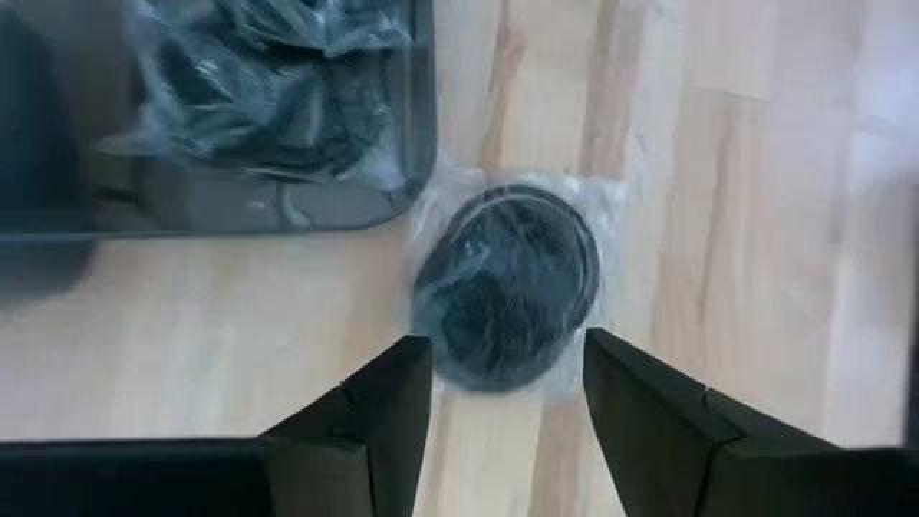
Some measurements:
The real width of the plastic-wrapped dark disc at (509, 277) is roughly 0.078 m.
